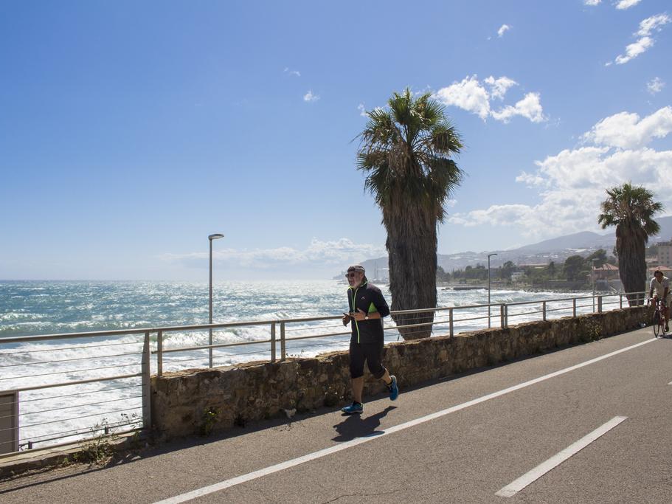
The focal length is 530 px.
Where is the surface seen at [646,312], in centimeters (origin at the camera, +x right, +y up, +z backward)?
(1162, -226, -1987)

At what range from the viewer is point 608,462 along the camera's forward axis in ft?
15.4

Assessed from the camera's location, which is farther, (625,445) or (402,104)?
(402,104)

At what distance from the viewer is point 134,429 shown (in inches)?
227

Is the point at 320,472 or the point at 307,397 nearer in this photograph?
the point at 320,472

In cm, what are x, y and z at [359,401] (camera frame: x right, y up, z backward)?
(31, -193, -689)

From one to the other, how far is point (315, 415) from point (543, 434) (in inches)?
110

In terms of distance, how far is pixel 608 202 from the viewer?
34.4 m

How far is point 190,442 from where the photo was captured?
18.9 feet

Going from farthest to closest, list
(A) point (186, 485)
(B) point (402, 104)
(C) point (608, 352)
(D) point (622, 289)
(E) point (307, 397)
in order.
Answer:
(D) point (622, 289) > (B) point (402, 104) > (C) point (608, 352) > (E) point (307, 397) > (A) point (186, 485)

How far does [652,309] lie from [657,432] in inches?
651

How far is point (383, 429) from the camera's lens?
6.02 metres

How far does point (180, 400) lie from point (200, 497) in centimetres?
195

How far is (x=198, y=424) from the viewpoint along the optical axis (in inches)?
237

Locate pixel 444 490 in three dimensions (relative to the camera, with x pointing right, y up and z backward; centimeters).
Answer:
(85, -186, -416)

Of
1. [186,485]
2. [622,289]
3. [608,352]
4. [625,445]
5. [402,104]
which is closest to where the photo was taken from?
[186,485]

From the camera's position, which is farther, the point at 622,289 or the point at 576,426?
the point at 622,289

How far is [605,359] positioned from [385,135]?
30.5ft

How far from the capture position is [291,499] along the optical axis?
4.03m

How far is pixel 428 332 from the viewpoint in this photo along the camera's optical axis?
47.3ft

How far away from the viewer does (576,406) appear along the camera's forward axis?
6.84 m

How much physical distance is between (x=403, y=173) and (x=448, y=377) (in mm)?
8277

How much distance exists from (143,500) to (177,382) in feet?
6.29
